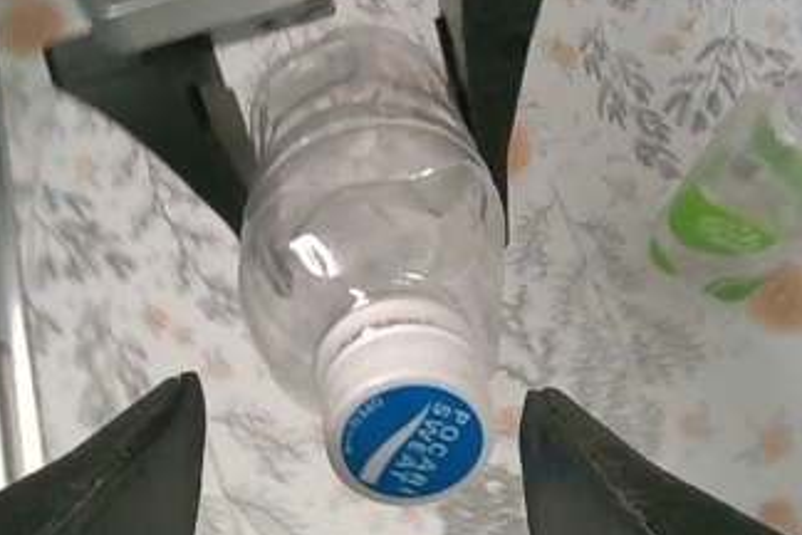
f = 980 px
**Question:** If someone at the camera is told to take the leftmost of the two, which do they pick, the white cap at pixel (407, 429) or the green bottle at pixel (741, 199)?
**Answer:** The white cap.

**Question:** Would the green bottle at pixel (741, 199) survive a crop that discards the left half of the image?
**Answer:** Yes.

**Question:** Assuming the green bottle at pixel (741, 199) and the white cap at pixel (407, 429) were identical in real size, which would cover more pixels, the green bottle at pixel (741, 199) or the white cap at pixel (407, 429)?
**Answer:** The white cap.

